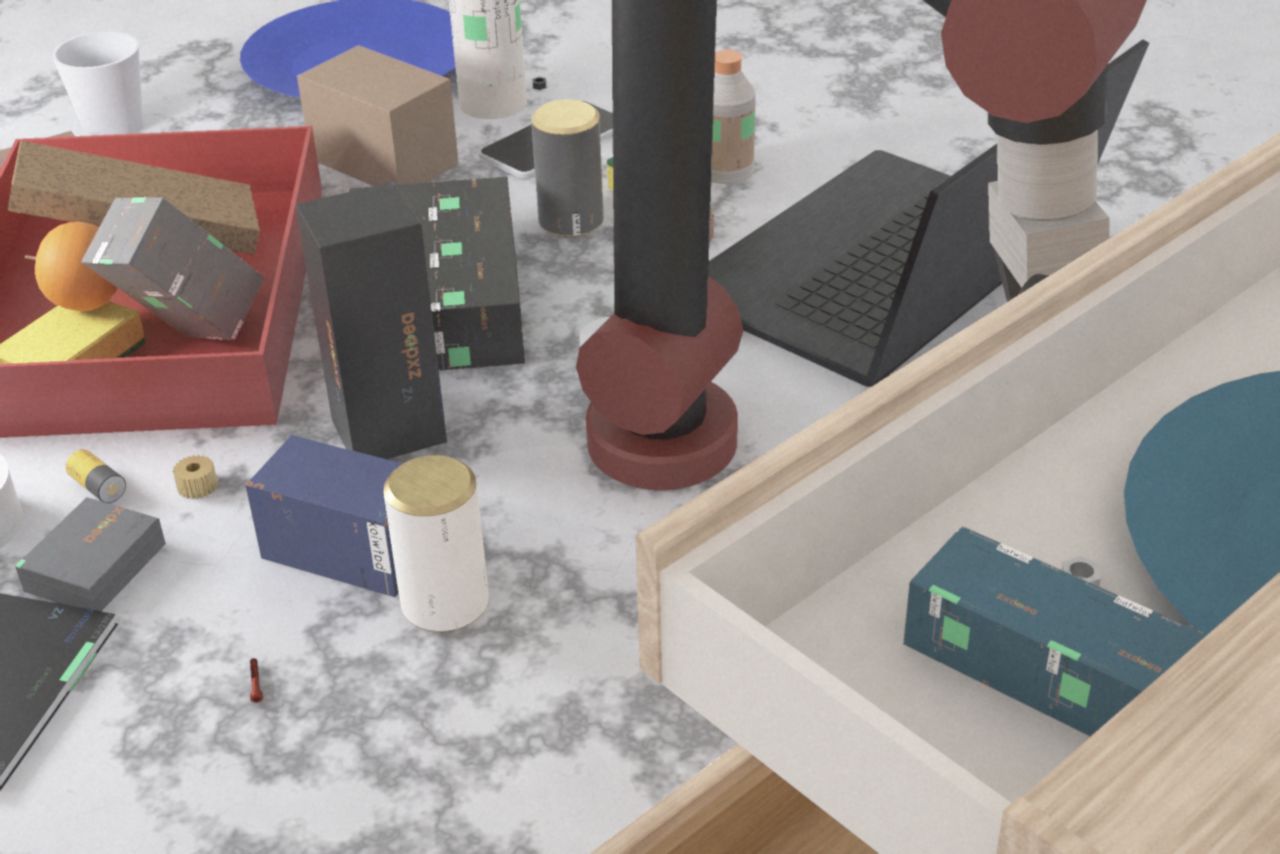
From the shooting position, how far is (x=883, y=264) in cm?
163.2

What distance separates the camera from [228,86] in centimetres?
198.5

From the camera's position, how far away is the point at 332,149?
1808 millimetres

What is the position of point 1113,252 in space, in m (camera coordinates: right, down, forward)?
(0.232, -0.085, 0.839)

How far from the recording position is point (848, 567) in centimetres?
77.7

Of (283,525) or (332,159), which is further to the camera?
(332,159)

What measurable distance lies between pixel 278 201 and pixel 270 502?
0.563 metres

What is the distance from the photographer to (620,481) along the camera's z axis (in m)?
1.400

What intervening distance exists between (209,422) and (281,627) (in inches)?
10.43

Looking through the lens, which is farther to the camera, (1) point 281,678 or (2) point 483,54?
(2) point 483,54

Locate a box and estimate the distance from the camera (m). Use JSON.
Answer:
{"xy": [379, 118], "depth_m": 1.730}

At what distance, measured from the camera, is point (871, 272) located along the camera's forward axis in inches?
63.84

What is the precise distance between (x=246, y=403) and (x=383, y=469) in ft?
0.712

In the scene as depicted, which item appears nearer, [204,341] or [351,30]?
[204,341]

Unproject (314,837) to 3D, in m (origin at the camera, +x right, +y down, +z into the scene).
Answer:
(-0.214, 0.270, 1.128)

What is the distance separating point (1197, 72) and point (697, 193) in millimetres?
943

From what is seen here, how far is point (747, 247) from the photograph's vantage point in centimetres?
166.3

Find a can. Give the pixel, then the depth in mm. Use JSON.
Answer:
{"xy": [568, 168], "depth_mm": 1655}

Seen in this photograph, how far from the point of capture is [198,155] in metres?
1.757
